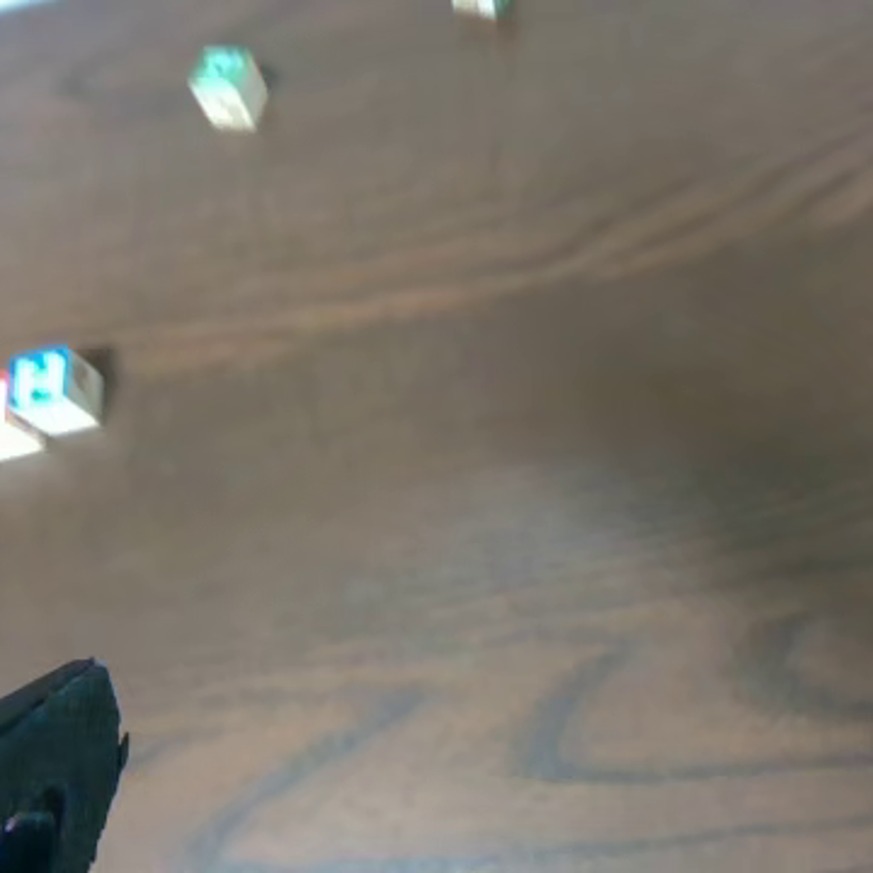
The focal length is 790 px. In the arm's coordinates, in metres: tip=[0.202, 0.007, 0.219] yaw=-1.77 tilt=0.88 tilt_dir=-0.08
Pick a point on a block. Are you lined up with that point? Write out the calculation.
Block: pixel (54, 384)
Where the gripper would land if lowered straight down: (577, 782)
Error right in the picture ≈ -0.240 m
Error up in the picture ≈ 0.172 m
Picture right, in the arm's axes = (cos(yaw), sin(yaw)) = (cos(-1.77), sin(-1.77)) = (-0.198, -0.980)
Picture up, in the arm's axes = (-sin(yaw), cos(yaw)) = (0.980, -0.198)
Move = error right × picture right + error up × picture up = -0.240 × (-0.198, -0.980) + 0.172 × (0.980, -0.198) = (0.216, 0.201) m
Target = tip + move = (0.202, 0.007) + (0.216, 0.201) = (0.418, 0.208) m
Distance to move = √(0.216² + 0.201²) = 0.295 m
Lined up (within 0.02 m)? 0.295 ≥ 0.02, so no
